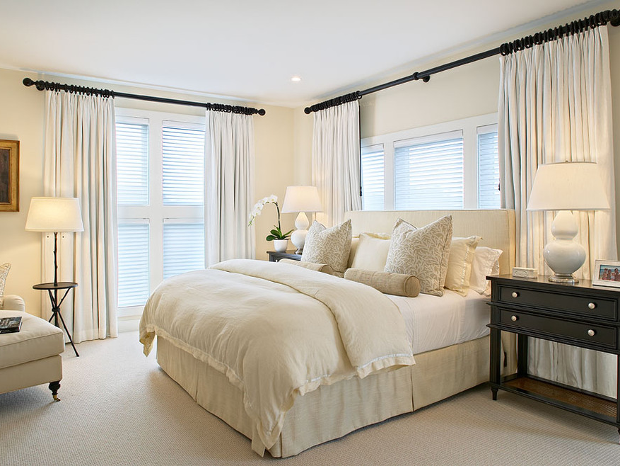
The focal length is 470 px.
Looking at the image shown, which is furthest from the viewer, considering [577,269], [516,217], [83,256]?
[83,256]

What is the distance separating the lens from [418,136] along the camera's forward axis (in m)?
4.33

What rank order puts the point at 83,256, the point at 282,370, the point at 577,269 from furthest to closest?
the point at 83,256 > the point at 577,269 > the point at 282,370

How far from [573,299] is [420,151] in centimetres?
212

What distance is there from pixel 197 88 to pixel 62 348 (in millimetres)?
3099

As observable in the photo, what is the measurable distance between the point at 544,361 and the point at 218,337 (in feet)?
7.46

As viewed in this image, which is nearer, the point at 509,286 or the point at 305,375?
the point at 305,375

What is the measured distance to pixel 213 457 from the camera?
232 centimetres

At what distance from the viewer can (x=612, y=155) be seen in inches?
115

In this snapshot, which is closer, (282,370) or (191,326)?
(282,370)

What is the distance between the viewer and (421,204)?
14.2ft

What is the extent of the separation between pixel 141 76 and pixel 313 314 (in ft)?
11.0

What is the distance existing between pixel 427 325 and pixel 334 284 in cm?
65

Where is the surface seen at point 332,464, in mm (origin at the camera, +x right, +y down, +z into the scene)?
(108, 1113, 2261)

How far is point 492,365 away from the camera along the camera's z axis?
3070 millimetres

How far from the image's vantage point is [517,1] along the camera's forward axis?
3.03m

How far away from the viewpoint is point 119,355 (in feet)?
13.3

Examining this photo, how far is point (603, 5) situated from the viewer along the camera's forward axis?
3040mm

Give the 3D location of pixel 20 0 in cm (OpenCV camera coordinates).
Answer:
(-183, -147, 293)

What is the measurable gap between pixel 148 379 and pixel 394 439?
6.26 feet

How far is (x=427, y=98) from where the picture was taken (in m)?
4.25

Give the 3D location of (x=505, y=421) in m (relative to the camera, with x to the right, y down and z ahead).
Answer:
(1.13, 1.09, 2.74)

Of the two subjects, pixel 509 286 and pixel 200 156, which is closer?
pixel 509 286
